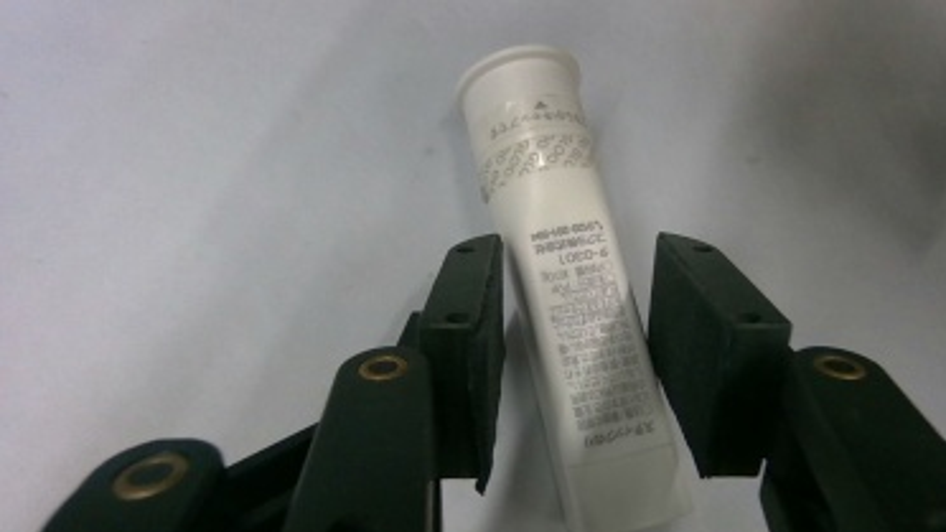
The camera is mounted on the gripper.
> the depth at the small white tube in cm? No need to be exact. Spell it out.
Nine centimetres
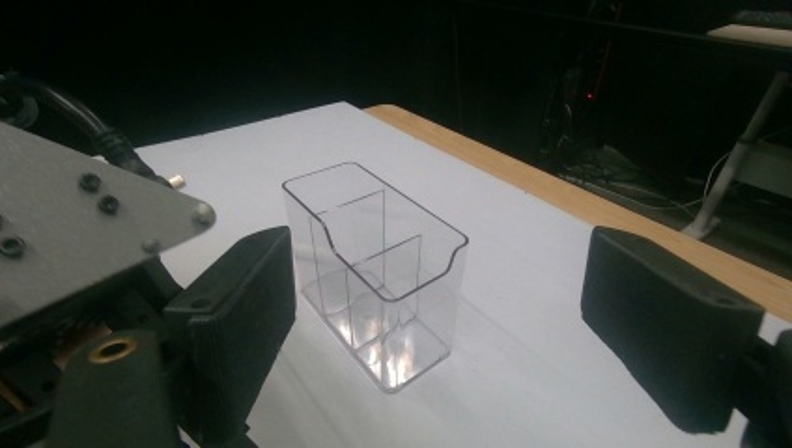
> the depth at the organizer in cm? No need to be exact. Spell it out.
Thirty centimetres
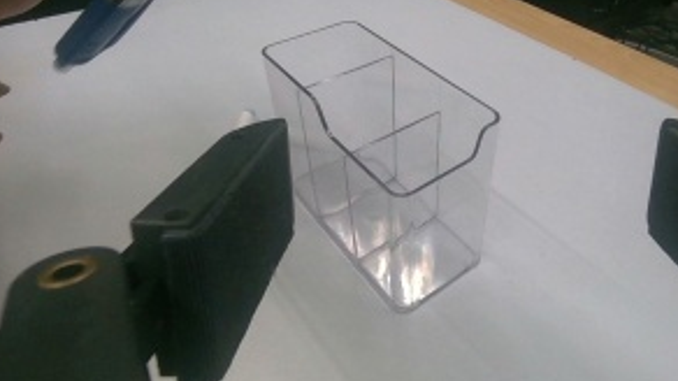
> the depth at the organizer in cm? No need to be exact. Spell it out.
Twenty-nine centimetres
